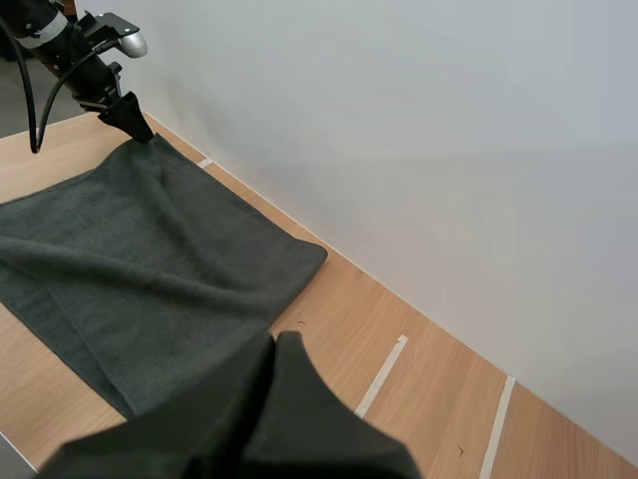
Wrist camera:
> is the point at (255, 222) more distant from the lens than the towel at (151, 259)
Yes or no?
yes
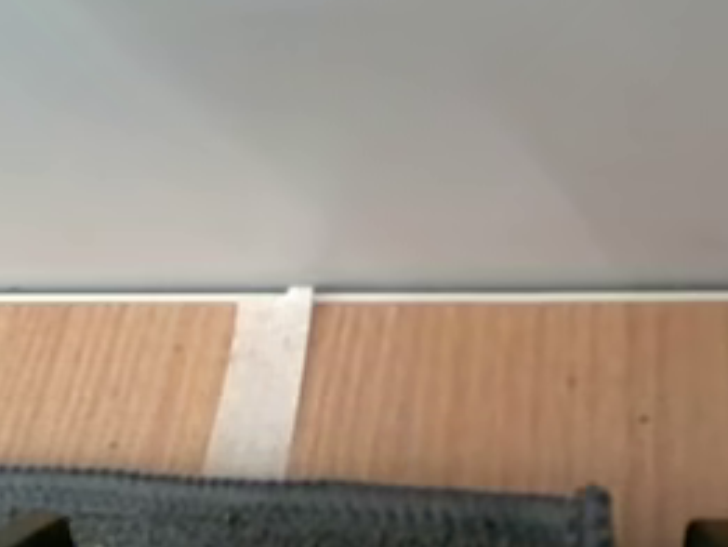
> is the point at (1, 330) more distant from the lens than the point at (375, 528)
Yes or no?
yes
